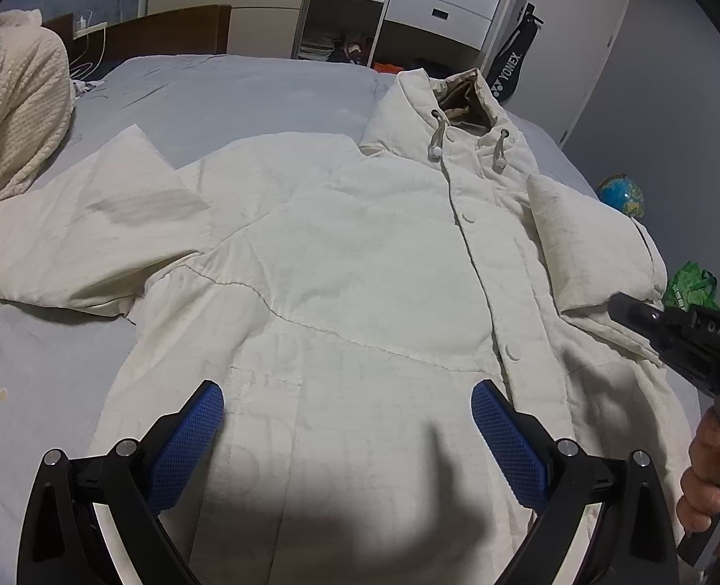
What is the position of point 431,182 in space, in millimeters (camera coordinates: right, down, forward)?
(78, -119, 308)

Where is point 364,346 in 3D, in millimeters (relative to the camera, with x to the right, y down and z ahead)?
(3, 31, 175)

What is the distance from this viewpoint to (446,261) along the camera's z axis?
24.7 cm

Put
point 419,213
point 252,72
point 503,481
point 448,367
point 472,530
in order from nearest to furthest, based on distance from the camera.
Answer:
1. point 472,530
2. point 503,481
3. point 448,367
4. point 419,213
5. point 252,72

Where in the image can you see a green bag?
(691,286)

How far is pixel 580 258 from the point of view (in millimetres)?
239

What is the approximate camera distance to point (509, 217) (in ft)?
1.025

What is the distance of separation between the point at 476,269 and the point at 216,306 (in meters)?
0.206

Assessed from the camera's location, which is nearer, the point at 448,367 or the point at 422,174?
the point at 448,367

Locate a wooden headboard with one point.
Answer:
(160, 34)

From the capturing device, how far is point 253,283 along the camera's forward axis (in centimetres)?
17.4

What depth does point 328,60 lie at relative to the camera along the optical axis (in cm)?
135.9

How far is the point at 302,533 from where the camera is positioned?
92 mm

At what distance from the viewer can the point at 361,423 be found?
13.8 cm

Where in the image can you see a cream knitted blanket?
(1, 118)

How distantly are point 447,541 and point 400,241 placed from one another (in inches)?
8.48

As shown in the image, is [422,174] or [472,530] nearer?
[472,530]

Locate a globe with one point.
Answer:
[618, 197]

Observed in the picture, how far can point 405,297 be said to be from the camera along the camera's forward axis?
0.693 feet

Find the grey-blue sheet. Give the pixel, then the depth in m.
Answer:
[230,98], 0.453 m

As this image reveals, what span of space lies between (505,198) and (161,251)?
13.93 inches

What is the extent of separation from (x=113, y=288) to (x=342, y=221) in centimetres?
17.9

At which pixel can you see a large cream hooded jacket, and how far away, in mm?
(348, 252), 224 mm
